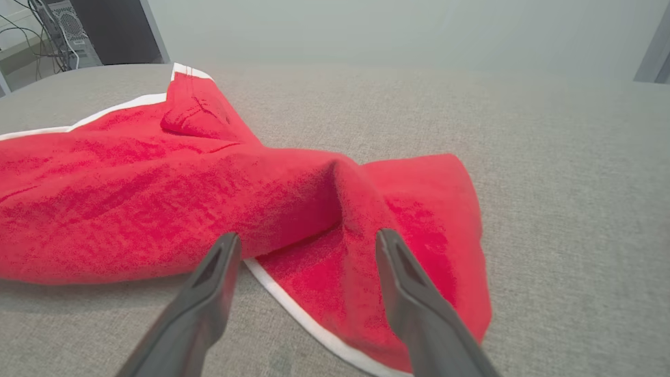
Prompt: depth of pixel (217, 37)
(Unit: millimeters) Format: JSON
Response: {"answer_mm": 773}

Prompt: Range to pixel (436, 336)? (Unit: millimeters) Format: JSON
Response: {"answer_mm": 71}

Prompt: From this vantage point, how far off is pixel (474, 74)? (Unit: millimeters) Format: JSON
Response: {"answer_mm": 330}

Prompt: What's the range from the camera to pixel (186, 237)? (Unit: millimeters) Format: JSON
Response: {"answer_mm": 139}

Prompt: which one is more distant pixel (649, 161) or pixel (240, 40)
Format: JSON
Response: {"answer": "pixel (240, 40)"}

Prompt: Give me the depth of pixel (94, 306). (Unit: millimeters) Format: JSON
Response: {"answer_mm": 159}

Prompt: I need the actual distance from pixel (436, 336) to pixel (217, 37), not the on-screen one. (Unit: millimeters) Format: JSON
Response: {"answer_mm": 851}

